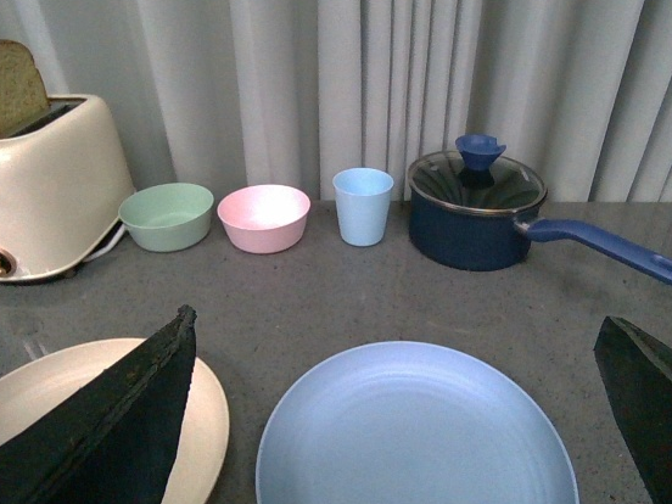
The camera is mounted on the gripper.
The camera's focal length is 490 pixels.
Compared with the fingertips, the blue plate seen at (414,427) sits off to the side by 0.04 m right.
Ignoring sideways offset, the blue plate seen at (414,427) is ahead of the fingertips along the gripper's pointing direction by 0.18 m.
The gripper-frame vertical offset from the gripper line to the blue plate seen at (414,427) comes out to 0.27 m down.
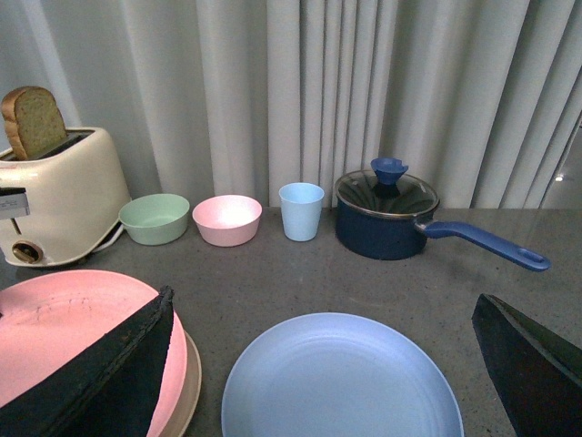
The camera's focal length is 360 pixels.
Compared with the fingertips, the cream-beige plate seen at (189,383) sits off to the side by 0.11 m left.
Ignoring sideways offset, the dark blue lidded saucepan seen at (386,214) is ahead of the fingertips along the gripper's pointing direction by 0.39 m.
The gripper-frame vertical offset from the gripper line to the cream-beige plate seen at (189,383) comes out to 0.24 m down.
